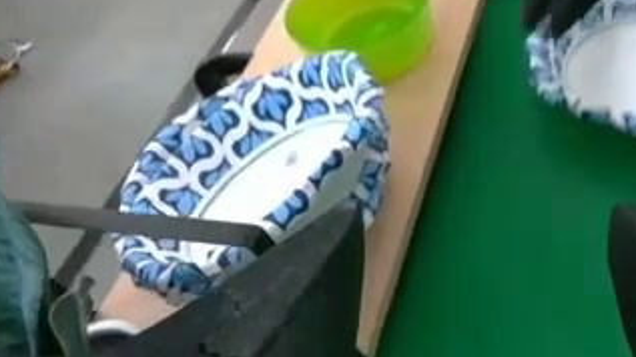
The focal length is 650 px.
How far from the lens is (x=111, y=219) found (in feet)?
1.01

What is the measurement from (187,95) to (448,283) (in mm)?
1883

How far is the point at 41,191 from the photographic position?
2.15 metres

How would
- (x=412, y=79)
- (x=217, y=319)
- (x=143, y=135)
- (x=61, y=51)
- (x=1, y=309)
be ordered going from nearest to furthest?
(x=217, y=319) → (x=1, y=309) → (x=412, y=79) → (x=143, y=135) → (x=61, y=51)

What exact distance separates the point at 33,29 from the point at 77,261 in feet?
4.64

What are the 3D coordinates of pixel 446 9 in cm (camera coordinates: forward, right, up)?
(54.3, 11.1, 14.6)

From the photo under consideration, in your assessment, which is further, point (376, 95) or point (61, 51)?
point (61, 51)

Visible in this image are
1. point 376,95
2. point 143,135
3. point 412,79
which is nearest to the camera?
point 376,95

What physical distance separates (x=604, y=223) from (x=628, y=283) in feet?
1.14

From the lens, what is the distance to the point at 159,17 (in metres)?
2.60

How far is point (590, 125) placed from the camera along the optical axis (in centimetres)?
46.0

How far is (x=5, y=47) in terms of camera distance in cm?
287.8

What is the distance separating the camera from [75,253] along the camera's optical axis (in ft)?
6.26

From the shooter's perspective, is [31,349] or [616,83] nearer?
[31,349]

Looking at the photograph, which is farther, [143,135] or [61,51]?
[61,51]

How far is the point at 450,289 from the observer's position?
42.5cm

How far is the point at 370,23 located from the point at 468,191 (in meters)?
0.18

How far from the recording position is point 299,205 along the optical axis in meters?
0.35

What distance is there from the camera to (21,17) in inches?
118.70

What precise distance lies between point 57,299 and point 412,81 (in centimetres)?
29.8

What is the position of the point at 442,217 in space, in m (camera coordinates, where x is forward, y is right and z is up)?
(0.462, 0.090, -0.028)

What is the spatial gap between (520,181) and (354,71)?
148 millimetres

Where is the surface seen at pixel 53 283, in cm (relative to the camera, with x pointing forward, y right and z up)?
(32.6, -11.8, -4.7)
